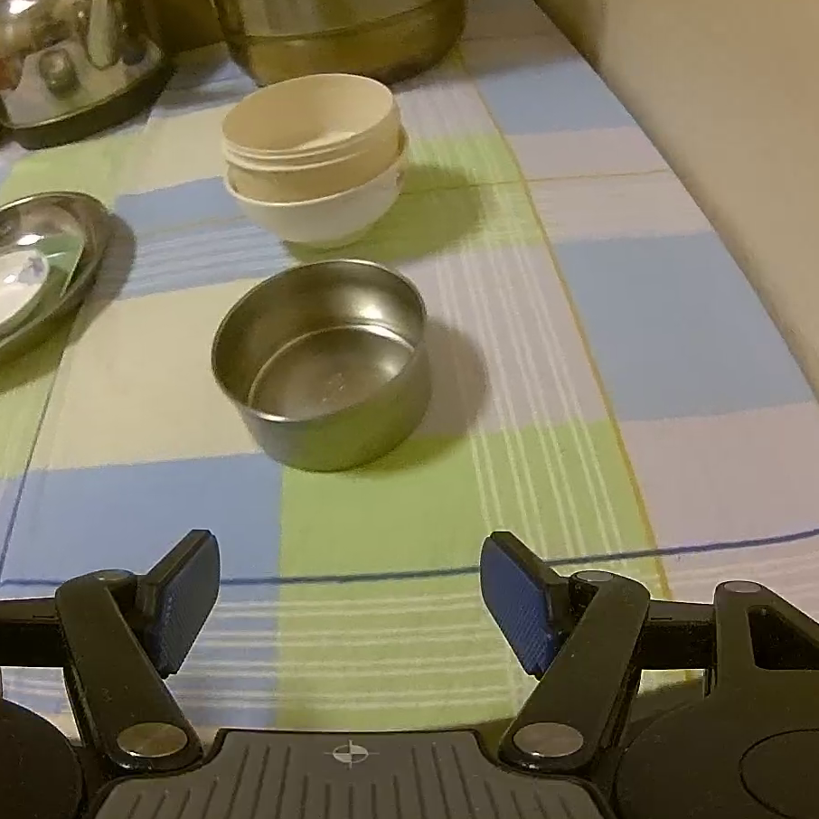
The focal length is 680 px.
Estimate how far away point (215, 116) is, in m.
0.655
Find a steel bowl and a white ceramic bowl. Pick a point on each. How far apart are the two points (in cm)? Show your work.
Steel bowl: at (317, 355), depth ≈ 39.9 cm
White ceramic bowl: at (333, 221), depth ≈ 41.8 cm
Difference in the image plane ≈ 8.6 cm
Depth difference = 41.8 - 39.9 = 1.9 cm
Distance = √(difference in the image plane² + depth difference²) = √(8.6² + 1.9²) = 8.8 cm
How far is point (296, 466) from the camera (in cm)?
35.3
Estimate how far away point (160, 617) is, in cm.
9.4
